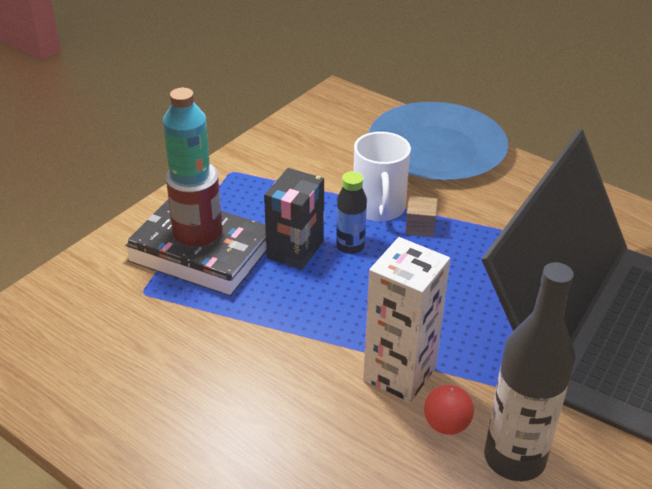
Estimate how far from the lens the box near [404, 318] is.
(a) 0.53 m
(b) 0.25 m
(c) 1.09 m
c
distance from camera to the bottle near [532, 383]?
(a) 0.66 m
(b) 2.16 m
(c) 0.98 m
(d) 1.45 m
c
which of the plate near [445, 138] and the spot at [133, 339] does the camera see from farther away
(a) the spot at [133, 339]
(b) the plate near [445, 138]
b
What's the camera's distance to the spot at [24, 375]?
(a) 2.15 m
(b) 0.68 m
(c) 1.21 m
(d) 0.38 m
c
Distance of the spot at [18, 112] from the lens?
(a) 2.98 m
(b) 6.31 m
a
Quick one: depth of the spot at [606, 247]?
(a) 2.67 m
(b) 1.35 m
b
